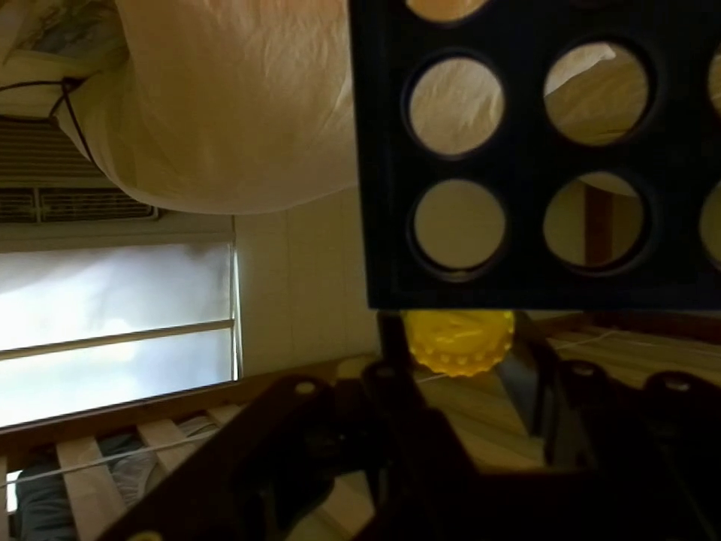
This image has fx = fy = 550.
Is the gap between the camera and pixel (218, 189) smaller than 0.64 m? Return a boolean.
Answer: True
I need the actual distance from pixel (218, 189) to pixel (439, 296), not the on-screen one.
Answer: 0.391 m.
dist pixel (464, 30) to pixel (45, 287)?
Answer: 1.136 m.
